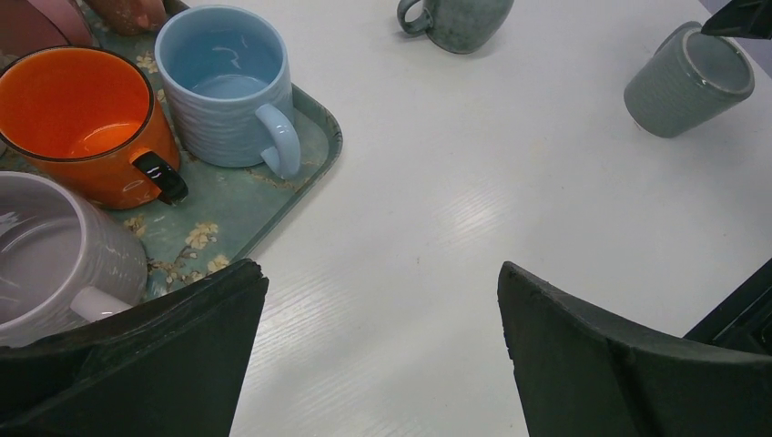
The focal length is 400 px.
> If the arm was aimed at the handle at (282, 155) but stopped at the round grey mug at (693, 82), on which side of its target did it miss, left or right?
Right
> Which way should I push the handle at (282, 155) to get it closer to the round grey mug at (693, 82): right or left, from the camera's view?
Right
